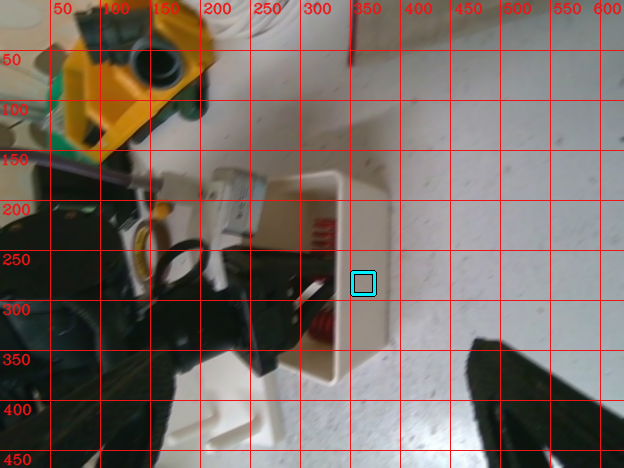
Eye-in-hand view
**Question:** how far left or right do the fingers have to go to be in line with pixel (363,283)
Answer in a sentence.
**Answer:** My estimate is 1.4 inches right.

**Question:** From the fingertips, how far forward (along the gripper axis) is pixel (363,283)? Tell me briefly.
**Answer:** Still 6.3 inches.

